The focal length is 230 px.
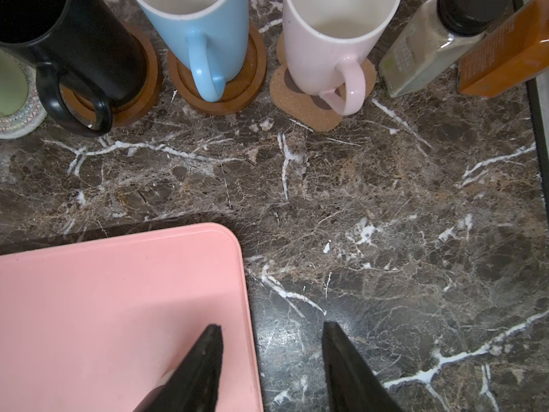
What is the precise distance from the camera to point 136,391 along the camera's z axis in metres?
0.251

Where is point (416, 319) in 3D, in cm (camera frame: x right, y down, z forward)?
(15.8, 11.8, 25.8)

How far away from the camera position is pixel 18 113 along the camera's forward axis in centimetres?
25.3

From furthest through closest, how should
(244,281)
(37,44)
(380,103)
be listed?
(380,103) > (244,281) > (37,44)

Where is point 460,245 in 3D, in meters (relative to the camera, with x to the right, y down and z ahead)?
(0.209, 0.041, 0.260)

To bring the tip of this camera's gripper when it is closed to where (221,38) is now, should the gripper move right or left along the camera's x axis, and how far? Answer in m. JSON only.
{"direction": "left", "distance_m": 0.039}

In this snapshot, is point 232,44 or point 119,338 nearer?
point 232,44

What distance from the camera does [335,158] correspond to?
262 mm

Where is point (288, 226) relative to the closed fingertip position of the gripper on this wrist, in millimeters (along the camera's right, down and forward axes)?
(18, -29, 165)

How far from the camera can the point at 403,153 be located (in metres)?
0.262

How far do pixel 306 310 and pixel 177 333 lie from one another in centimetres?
14.3

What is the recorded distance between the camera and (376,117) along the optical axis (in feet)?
0.864

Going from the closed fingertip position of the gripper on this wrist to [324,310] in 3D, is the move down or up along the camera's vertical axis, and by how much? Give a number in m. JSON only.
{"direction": "down", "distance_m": 0.059}

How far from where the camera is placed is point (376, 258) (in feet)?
0.851

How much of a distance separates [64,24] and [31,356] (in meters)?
0.312

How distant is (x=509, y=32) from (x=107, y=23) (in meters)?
0.348

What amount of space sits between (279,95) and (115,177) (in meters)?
0.204

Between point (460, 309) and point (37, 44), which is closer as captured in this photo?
point (37, 44)

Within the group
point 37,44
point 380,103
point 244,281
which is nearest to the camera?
point 37,44

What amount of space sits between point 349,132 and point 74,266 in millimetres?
336

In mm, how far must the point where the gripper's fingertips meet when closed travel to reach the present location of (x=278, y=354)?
192

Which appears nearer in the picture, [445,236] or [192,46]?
[192,46]

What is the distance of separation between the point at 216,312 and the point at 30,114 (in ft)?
0.953

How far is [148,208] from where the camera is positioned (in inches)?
10.18

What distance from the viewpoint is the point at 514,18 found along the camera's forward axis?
0.201 metres

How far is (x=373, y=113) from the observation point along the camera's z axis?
0.864 feet

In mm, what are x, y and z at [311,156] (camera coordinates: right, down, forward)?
(42, -52, 262)
